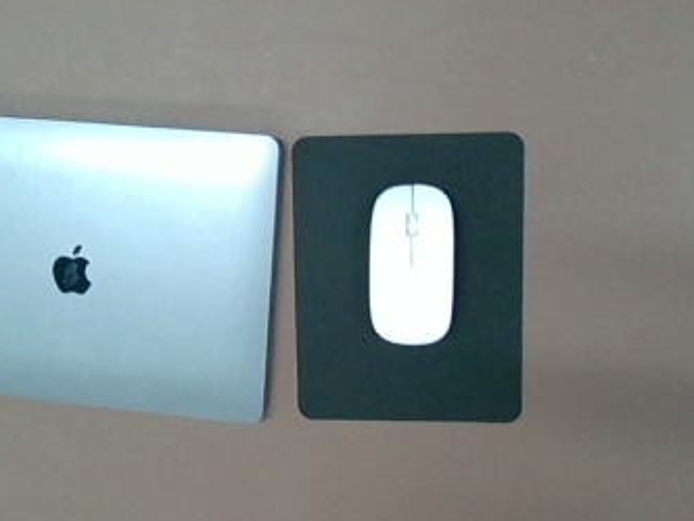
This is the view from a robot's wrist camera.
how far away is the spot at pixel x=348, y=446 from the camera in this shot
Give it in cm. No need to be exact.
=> 61 centimeters
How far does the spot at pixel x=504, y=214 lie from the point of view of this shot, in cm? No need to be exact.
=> 57 centimeters
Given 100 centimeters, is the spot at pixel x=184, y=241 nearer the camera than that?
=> yes
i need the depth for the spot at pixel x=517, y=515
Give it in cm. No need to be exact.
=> 60 centimeters
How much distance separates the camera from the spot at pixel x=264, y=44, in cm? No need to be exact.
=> 58 centimeters
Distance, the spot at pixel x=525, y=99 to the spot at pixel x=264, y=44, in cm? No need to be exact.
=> 19 centimeters
